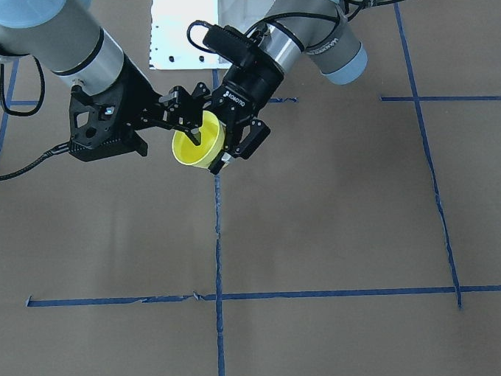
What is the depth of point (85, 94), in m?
0.566
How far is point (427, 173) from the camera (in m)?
0.956
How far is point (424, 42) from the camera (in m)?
1.079
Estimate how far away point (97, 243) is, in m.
0.870
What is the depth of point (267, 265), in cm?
86.0
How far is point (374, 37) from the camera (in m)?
1.081
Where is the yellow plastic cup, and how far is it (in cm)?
(211, 128), 76.8 cm
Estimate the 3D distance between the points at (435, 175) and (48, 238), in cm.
70.4
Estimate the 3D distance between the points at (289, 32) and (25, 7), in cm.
37.0
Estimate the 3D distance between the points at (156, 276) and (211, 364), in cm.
17.2
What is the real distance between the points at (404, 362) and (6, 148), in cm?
78.7
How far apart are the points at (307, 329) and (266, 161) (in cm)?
32.3
